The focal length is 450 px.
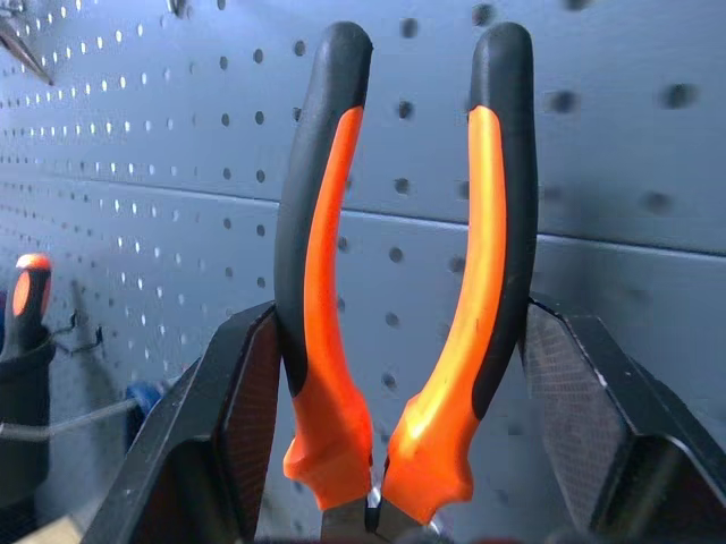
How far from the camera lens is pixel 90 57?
0.883ft

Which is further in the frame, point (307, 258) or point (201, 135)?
point (201, 135)

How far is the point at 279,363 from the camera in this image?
0.296 ft

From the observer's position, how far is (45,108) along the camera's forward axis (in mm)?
327

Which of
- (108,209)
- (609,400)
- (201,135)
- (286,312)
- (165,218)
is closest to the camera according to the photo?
(609,400)

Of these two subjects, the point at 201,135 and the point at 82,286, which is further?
the point at 82,286

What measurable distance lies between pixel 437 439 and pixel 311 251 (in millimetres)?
42

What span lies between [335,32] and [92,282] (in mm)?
306

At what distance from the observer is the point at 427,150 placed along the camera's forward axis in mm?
138

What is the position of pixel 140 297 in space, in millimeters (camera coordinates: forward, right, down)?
(276, -134, 15)

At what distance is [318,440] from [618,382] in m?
0.053

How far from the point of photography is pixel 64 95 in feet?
0.994

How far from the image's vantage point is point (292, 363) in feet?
0.281

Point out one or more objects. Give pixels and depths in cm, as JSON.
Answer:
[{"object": "pliers", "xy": [481, 272], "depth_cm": 8.0}]

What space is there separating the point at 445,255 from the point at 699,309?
0.066 meters

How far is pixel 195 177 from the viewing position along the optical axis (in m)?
0.218

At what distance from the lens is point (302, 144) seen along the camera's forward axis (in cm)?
8.4

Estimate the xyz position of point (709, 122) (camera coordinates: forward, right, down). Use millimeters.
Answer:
(97, 78, -33)
